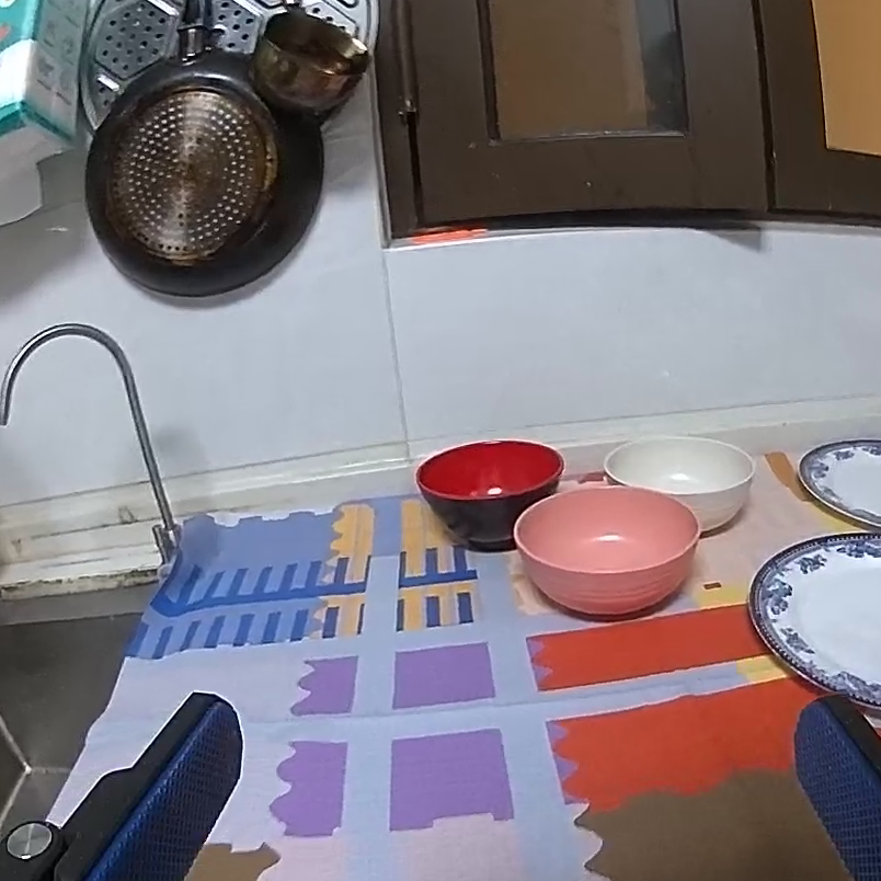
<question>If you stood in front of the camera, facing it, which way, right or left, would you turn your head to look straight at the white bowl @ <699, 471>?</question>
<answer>left</answer>
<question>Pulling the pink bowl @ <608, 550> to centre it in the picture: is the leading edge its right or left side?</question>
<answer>left</answer>
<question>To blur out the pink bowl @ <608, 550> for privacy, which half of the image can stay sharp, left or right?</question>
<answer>left</answer>
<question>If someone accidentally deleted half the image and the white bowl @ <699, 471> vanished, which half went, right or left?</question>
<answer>right</answer>
